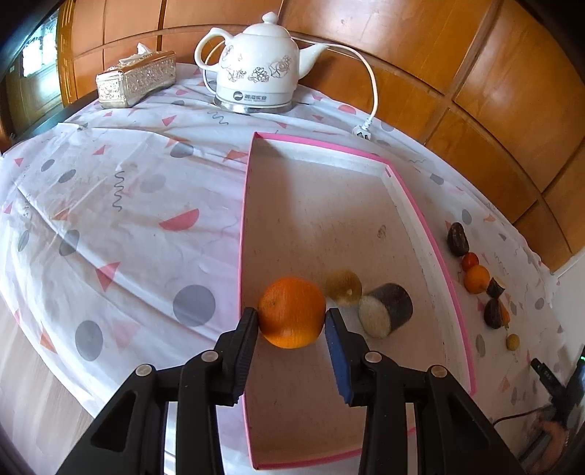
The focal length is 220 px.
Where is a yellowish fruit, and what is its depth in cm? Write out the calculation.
Location: (344, 287)
Opposite edges: (324, 288), (362, 288)
Size in pixels = 362 - 324 = 38 px
True size: about 2.8 cm
Depth = focal length * true size / size in pixels = 220 * 2.8 / 38 = 16.2 cm
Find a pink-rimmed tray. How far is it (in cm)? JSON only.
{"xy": [365, 225], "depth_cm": 22.3}
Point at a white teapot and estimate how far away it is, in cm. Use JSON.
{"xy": [258, 69], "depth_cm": 25.8}
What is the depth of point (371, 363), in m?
0.072
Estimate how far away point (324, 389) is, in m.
0.129
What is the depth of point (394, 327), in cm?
13.5
